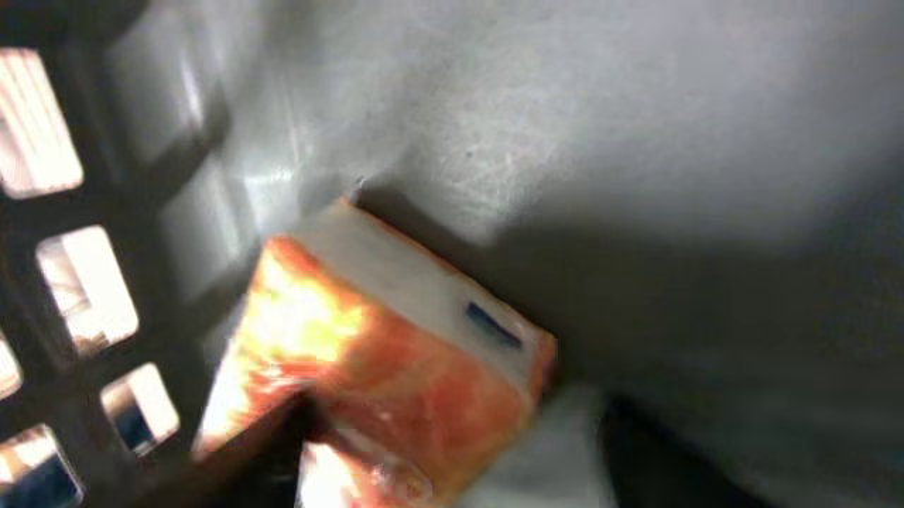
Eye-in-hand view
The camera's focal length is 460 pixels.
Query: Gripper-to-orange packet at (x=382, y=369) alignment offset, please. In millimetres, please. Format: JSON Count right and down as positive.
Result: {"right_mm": -11, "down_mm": -20}
